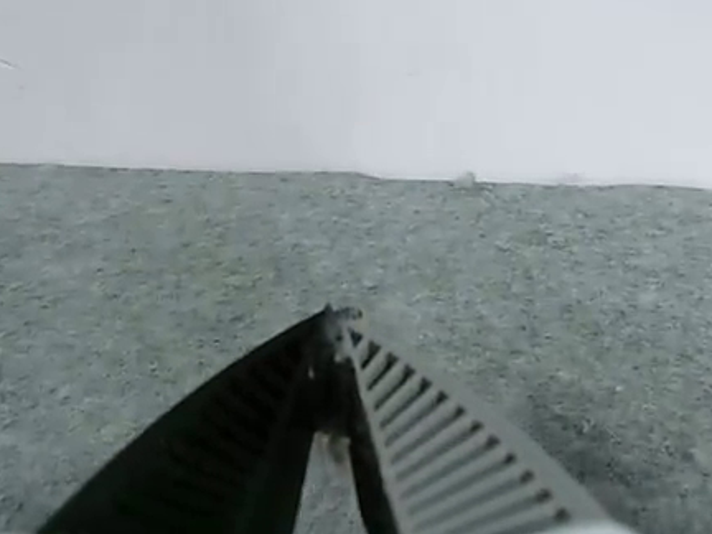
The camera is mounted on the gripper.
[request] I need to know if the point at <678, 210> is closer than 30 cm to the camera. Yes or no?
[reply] no
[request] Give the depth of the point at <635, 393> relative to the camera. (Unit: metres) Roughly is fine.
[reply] 0.30 m
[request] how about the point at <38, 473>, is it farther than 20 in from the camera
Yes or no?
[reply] no
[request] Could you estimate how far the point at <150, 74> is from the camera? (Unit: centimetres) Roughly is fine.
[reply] 45 cm
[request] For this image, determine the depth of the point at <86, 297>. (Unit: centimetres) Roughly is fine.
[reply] 36 cm
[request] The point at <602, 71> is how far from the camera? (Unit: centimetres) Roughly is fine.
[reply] 41 cm
